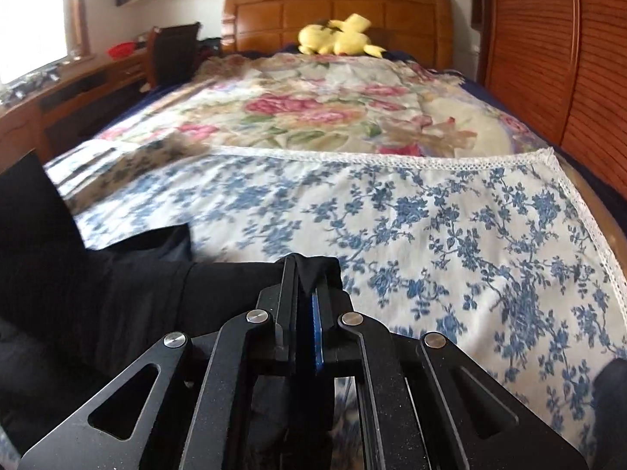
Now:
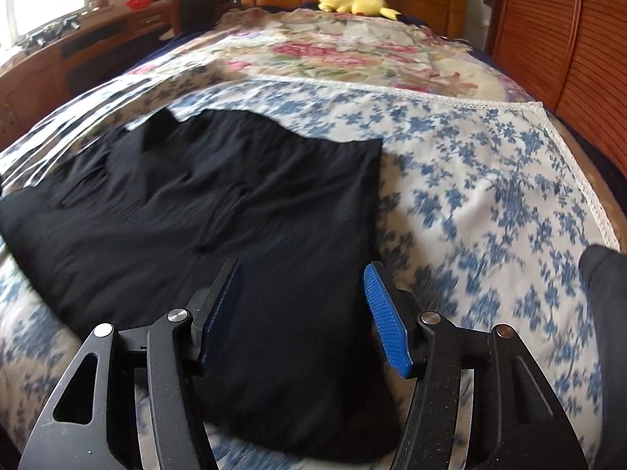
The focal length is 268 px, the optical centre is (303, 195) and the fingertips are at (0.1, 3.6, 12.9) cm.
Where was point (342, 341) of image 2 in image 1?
out of view
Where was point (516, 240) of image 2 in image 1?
[523, 371]
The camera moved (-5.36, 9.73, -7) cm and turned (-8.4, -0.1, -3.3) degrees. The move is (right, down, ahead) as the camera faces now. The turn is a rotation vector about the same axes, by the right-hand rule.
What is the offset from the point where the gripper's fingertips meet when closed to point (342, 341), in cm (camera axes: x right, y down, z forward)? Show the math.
In image 1: out of view, so can't triangulate
Depth by eye ≈ 15.6 cm
Right of the camera ≈ 2.6 cm
Down from the camera ≈ 9.6 cm
From the fingertips = (right, down, depth) − fingertips = (2.6, 9.6, 15.6) − (0.1, 3.6, 12.9) = (2.5, 6.0, 2.7) cm
Between the fingers? no
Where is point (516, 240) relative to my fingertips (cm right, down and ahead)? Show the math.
In image 1: (523, 371)
Lens distortion: too large to triangulate
Depth by eye ≈ 22.9 cm
Right of the camera ≈ 24.3 cm
Down from the camera ≈ 5.1 cm
From the fingertips = (right, down, depth) − fingertips = (24.3, 5.1, 22.9) − (0.1, 3.6, 12.9) = (24.2, 1.5, 10.0) cm
Between the fingers? no
